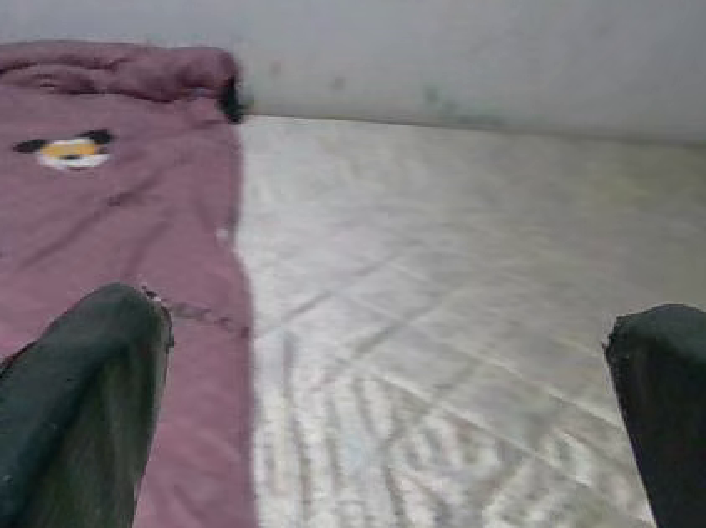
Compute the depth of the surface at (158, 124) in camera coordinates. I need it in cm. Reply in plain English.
About 104.3 cm.
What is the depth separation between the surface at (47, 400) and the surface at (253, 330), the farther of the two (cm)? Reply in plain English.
By about 62.8 cm.
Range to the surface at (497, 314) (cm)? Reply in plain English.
76.7 cm, roughly.
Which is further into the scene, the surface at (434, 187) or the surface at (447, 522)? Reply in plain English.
It's the surface at (434, 187).
